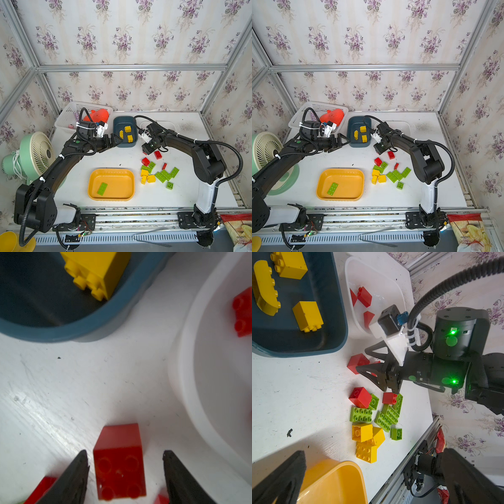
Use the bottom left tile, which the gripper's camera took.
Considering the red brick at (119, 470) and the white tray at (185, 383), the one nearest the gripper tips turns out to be the red brick.
